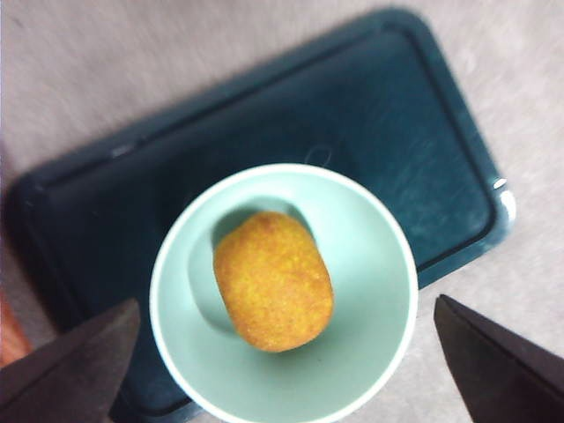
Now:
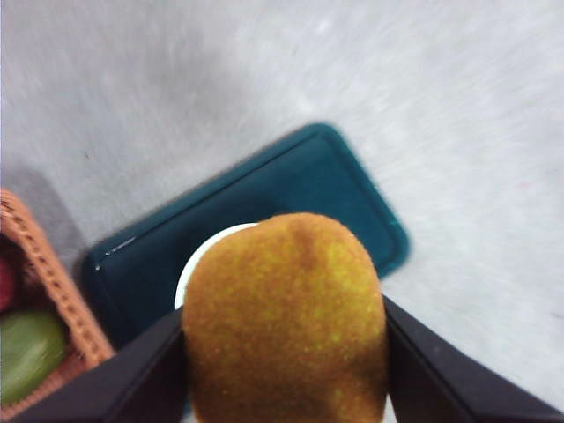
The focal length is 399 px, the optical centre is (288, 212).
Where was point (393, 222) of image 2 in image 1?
[493, 181]
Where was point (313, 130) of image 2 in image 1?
[385, 20]
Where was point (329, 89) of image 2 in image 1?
out of view
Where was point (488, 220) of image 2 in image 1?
out of view
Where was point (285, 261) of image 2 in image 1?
moved
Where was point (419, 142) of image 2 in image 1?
[545, 57]
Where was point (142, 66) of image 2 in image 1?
out of view
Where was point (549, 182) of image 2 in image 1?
out of view
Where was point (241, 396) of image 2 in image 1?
moved
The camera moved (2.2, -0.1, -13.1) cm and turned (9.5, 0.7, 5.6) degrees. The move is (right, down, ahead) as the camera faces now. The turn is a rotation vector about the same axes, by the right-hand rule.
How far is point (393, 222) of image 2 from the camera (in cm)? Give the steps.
Match in image 1: (493, 181)
Lens distortion: small
Corrected for the turn = (493, 181) rotated by (-9.5, -0.7, -5.6) degrees = (485, 228)
Parallax in x = 485 - 393 = 92 px
Pixels from centre = 485 - 288 = 197 px
Depth = (focal length × move right - pixels from centre × move ahead) / parallax = (399 × 2.2 - 197 × (-13.1)) / 92 = (877.8 - (-2580.7)) / 92 = 3458.5 / 92 = 37.6 cm
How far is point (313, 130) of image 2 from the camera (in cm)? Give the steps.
Match in image 1: (385, 20)
Lens distortion: small
Corrected for the turn = (385, 20) rotated by (-9.5, -0.7, -5.6) degrees = (359, 89)
Parallax in x = 359 - 313 = 46 px
Pixels from centre = 359 - 288 = 71 px
Depth = (focal length × move right - pixels from centre × move ahead) / parallax = (399 × 2.2 - 71 × (-13.1)) / 46 = (877.8 - (-930.1)) / 46 = 1807.9 / 46 = 39.3 cm
